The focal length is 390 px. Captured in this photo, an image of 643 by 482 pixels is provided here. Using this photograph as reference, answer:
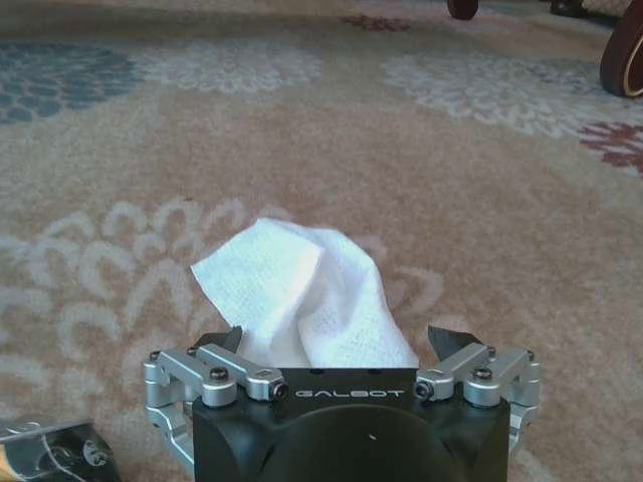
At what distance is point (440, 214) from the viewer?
14.70 inches

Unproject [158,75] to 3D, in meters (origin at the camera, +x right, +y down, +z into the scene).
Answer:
(-0.252, -0.267, 0.622)

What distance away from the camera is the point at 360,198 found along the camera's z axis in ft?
1.266

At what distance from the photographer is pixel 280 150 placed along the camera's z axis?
45.3cm

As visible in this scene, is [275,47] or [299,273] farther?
[275,47]

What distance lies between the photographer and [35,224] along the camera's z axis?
32.2 cm

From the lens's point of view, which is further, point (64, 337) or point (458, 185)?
point (458, 185)

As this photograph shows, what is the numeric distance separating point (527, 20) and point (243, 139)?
131.0 cm

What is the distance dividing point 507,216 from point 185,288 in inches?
11.89

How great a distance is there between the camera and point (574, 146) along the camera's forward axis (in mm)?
522

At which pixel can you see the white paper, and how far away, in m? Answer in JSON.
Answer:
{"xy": [301, 291], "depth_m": 0.234}

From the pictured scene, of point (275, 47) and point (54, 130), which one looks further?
point (275, 47)

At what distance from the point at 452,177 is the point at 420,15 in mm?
1041

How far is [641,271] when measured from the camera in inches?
12.98

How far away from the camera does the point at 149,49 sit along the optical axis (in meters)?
0.734

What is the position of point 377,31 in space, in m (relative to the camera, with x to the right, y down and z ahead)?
(0.154, -0.540, 0.995)

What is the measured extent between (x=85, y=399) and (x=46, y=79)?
561 millimetres

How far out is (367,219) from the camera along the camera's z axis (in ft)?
1.178
